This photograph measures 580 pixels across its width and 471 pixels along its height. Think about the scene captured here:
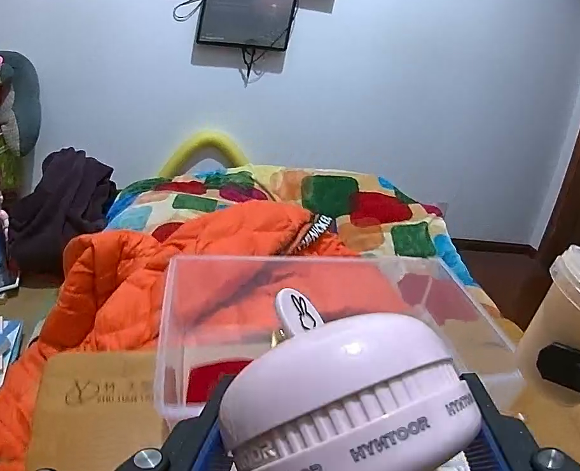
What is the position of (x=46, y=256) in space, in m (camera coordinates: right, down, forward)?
(-0.607, 0.032, 0.832)

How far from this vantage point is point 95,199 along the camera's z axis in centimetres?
100.7

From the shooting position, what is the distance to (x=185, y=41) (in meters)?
1.559

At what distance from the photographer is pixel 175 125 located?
1723 millimetres

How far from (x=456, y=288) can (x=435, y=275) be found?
36mm

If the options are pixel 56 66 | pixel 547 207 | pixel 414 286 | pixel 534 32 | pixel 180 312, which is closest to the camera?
pixel 180 312

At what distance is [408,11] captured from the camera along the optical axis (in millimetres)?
1633

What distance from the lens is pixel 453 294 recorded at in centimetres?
33.5

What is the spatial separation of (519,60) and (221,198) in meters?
1.913

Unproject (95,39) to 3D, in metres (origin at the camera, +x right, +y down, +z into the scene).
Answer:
(-0.910, -0.899, 1.457)

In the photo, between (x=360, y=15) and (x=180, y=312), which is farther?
(x=360, y=15)

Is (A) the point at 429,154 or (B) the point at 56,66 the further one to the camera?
(A) the point at 429,154

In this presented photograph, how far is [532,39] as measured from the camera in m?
1.745

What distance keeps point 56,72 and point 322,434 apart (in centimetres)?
196.5

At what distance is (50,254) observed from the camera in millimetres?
833

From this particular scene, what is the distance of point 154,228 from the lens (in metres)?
0.806

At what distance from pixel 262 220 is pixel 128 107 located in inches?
58.02

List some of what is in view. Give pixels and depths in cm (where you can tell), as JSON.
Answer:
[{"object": "clear plastic box", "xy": [288, 328]}, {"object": "orange jacket", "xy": [122, 303], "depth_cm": 39.9}, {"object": "round pink fan", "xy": [351, 417], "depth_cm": 7.1}]
